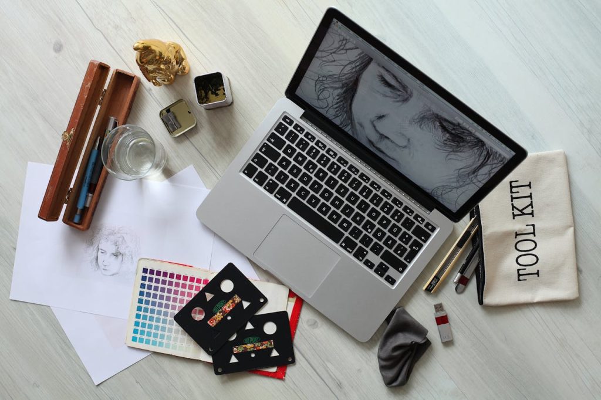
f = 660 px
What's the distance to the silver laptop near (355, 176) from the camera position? 0.905 meters.
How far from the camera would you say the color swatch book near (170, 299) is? 0.963 meters.
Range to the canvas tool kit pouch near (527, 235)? 0.924 meters.
